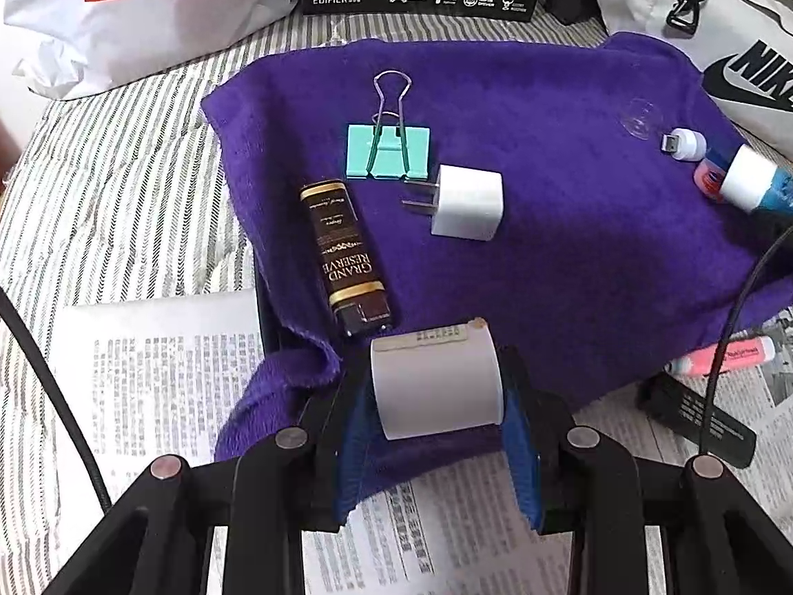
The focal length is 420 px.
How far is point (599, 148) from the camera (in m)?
0.256
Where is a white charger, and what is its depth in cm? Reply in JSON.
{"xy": [466, 208], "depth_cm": 18.1}
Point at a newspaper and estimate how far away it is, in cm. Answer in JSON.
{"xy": [435, 572], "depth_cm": 12.4}
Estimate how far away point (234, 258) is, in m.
0.183
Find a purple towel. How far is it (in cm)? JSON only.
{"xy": [612, 270], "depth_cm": 20.4}
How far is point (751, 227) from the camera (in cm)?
24.4
